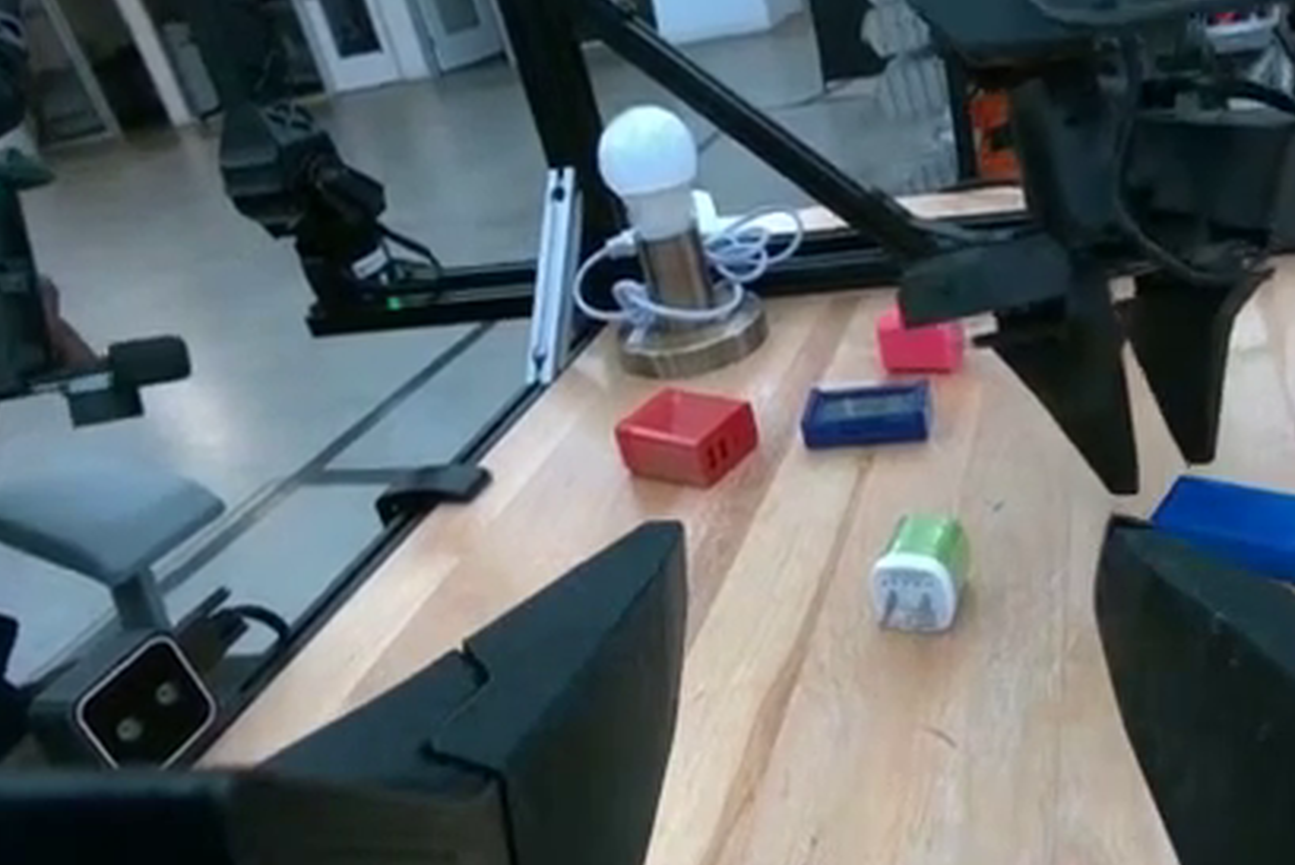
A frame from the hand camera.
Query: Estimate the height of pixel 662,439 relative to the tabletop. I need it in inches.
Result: Approx. 1 inch.
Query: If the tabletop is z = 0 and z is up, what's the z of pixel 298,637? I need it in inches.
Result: Approx. 0 inches.
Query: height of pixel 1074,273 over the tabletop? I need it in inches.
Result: Approx. 5 inches.
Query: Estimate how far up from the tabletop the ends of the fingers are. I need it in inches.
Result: Approx. 8 inches.
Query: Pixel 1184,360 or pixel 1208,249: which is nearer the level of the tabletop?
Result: Pixel 1184,360.
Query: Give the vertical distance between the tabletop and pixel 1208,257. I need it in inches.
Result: Approx. 4 inches.
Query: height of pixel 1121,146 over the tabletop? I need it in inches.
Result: Approx. 6 inches.
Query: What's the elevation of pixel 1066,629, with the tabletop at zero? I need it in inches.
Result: Approx. 0 inches.
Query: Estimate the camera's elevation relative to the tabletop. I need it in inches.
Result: Approx. 10 inches.
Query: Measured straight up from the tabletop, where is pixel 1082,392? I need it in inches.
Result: Approx. 3 inches.
